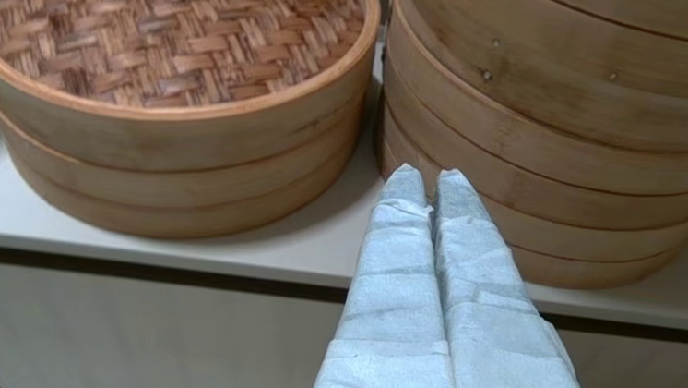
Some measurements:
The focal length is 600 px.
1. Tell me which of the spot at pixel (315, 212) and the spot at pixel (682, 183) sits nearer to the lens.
The spot at pixel (682, 183).
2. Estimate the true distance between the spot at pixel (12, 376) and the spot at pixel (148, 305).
Approximately 8.5 inches.
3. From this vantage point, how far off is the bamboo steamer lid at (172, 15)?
Approximately 15.5 inches.
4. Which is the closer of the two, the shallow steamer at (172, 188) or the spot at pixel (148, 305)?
The shallow steamer at (172, 188).
